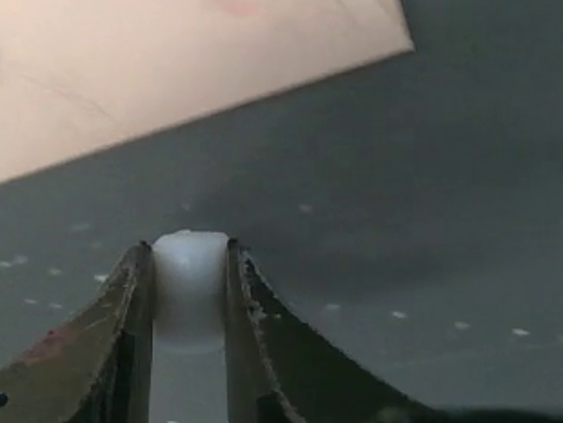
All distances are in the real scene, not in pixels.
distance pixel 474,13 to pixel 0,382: 10.7 centimetres
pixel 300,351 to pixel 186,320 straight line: 5.4 centimetres
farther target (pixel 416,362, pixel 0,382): pixel 416,362
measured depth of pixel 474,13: 13.8 centimetres
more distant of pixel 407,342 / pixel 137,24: pixel 407,342
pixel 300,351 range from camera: 10.0 centimetres
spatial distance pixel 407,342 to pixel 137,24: 9.6 centimetres
